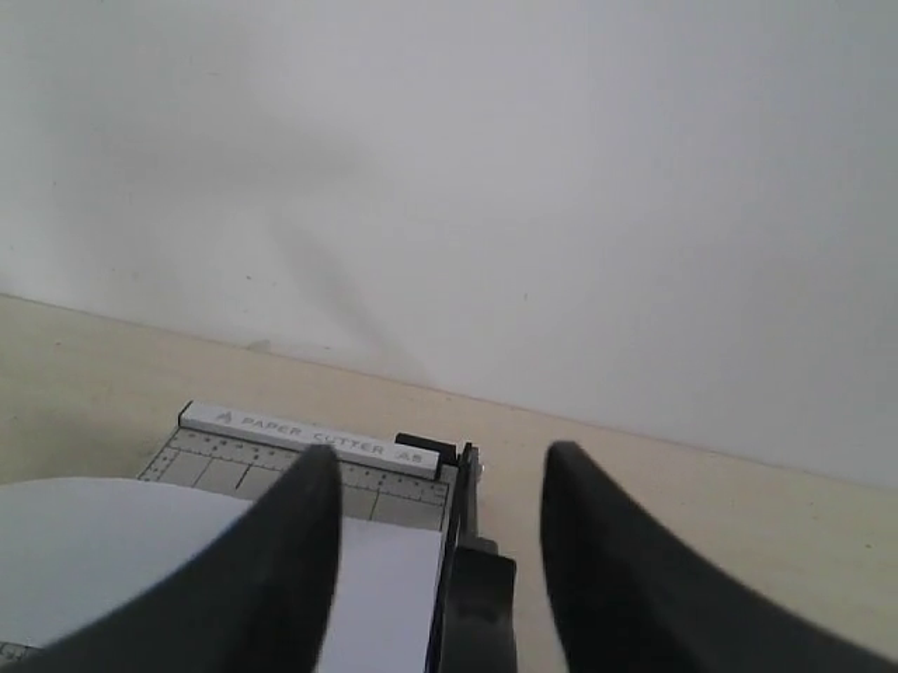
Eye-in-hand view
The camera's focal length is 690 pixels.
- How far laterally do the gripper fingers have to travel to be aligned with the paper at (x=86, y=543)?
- Left: 0.175 m
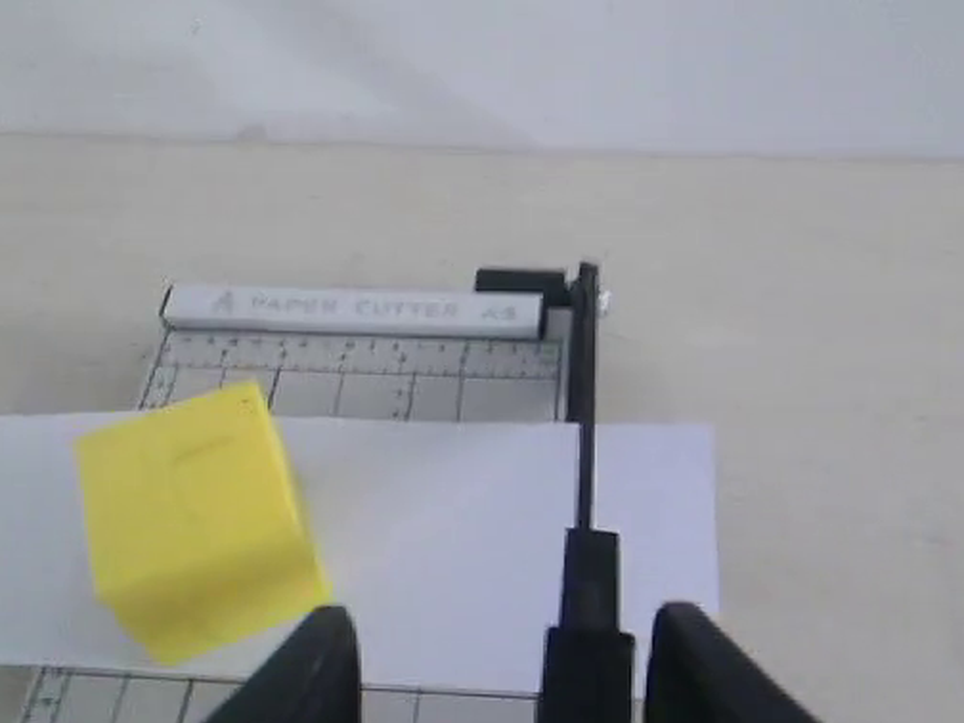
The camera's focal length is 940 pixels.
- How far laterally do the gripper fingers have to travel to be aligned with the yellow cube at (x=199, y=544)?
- Left: 0.090 m
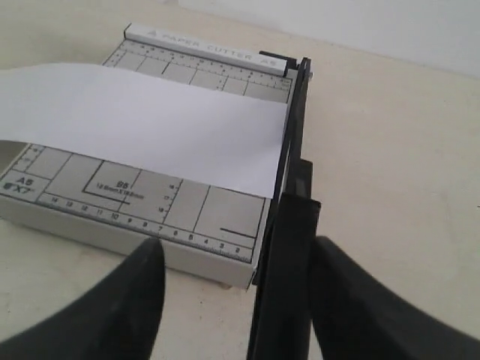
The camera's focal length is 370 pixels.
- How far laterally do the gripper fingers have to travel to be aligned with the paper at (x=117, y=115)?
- Left: 0.094 m
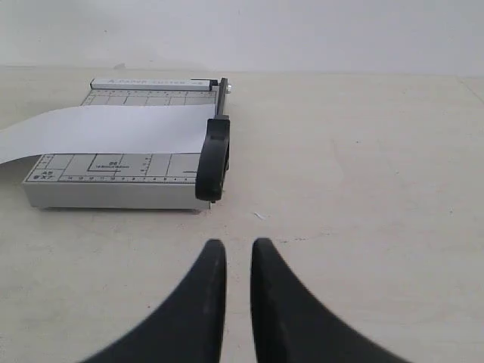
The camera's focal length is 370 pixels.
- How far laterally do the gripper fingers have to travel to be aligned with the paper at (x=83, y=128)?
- Left: 0.177 m
